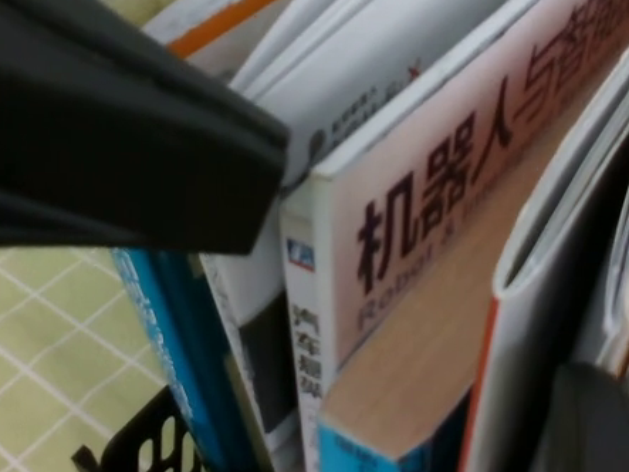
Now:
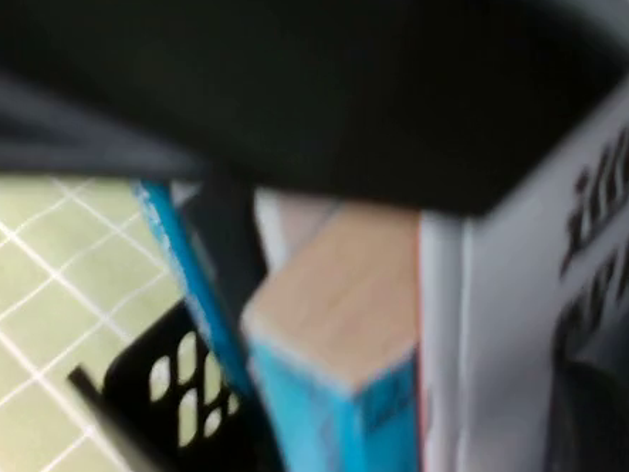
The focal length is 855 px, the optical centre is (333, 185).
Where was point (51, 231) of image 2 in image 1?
[18, 328]
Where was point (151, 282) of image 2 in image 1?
[116, 373]
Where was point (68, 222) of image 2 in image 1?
[34, 320]
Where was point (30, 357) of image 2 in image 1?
[6, 446]
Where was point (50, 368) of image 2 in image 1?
[26, 456]
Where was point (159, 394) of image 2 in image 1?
[145, 470]
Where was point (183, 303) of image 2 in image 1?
[169, 390]
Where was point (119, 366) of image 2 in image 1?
[115, 446]
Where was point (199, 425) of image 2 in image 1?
out of view
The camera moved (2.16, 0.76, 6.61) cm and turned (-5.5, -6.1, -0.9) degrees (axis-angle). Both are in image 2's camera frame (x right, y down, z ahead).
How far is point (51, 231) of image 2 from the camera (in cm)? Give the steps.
Same point in image 1: (18, 328)
Lens distortion: small
Corrected for the turn = (18, 328) rotated by (5.5, 6.1, 0.9) degrees = (119, 237)
Shift in x = 119 - 51 = 68 px
Pixels from centre = 119 - 333 = -214 px
Depth = (focal length * move right - pixels from centre * move ahead) / shift = (855 * 2.16 - (-214) * 6.61) / 68 = (1846.8 - (-1414.54)) / 68 = 3261.34 / 68 = 48.0 cm
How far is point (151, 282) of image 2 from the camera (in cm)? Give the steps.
Same point in image 1: (116, 373)
Lens distortion: small
Corrected for the turn = (116, 373) rotated by (5.5, 6.1, 0.9) degrees = (211, 283)
Shift in x = 211 - 151 = 60 px
Pixels from centre = 211 - 333 = -122 px
Depth = (focal length * move right - pixels from centre * move ahead) / shift = (855 * 2.16 - (-122) * 6.61) / 60 = (1846.8 - (-806.42)) / 60 = 2653.22 / 60 = 44.2 cm
